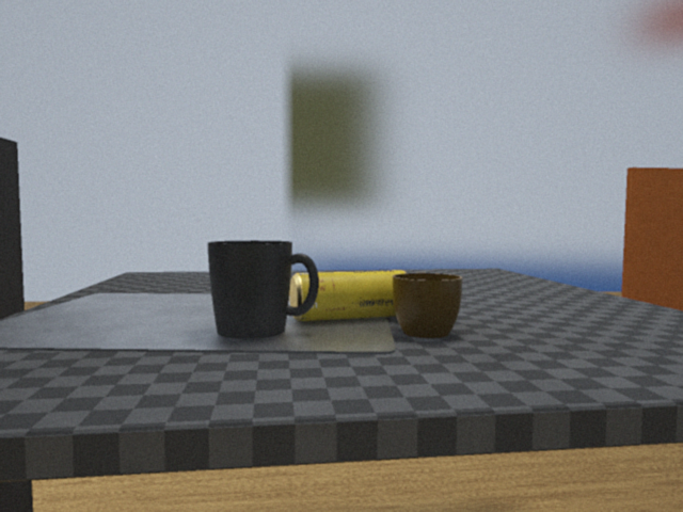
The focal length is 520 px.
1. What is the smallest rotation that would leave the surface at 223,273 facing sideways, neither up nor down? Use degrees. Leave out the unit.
4
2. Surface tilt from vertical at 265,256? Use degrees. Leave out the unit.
2
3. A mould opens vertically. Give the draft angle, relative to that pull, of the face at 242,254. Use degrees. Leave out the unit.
1
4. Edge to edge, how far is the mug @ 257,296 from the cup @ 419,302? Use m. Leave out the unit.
0.07
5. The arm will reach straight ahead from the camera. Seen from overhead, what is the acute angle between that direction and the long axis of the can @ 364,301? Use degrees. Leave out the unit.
74
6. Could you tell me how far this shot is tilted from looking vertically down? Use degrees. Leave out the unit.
86
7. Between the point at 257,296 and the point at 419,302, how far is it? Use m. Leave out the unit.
0.15
